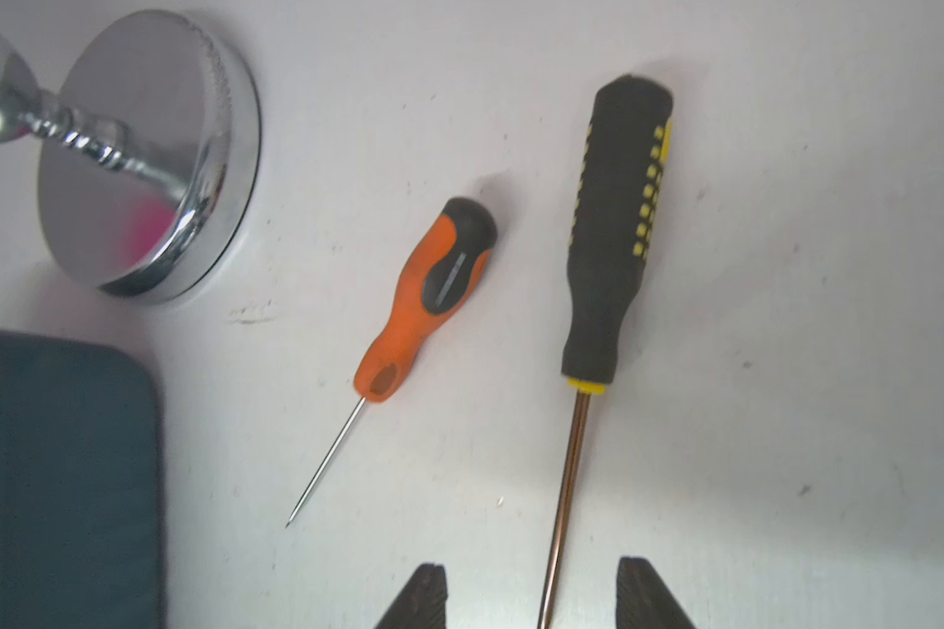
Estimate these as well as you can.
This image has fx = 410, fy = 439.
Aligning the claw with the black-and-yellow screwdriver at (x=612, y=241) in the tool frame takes 3.2 centimetres right and 5.6 centimetres up.
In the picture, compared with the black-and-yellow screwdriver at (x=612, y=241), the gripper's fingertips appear lower.
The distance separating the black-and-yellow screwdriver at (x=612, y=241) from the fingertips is 9.0 centimetres.
